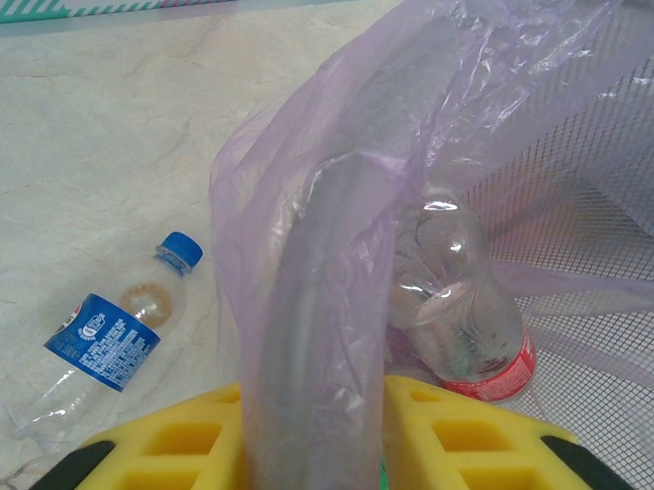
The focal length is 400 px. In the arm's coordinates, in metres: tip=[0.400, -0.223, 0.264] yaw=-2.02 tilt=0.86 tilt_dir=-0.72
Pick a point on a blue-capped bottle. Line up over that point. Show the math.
Blue-capped bottle: at (64, 387)
Where the gripper would land: (228, 400)
Offset right in the image ≈ -0.114 m
Offset up in the image ≈ 0.009 m
Image right, in the arm's axes = (cos(yaw), sin(yaw)) = (cos(-2.02), sin(-2.02)) = (-0.434, -0.901)
Image up, in the arm's axes = (-sin(yaw), cos(yaw)) = (0.901, -0.434)
Move = offset right × image right + offset up × image up = -0.114 × (-0.434, -0.901) + 0.009 × (0.901, -0.434) = (0.058, 0.099) m
New position = tip + move = (0.400, -0.223) + (0.058, 0.099) = (0.458, -0.124) m
Length of the move = √(0.058² + 0.099²) = 0.115 m
Lined up before the move (within 0.02 m)? 0.115 ≥ 0.02, so no
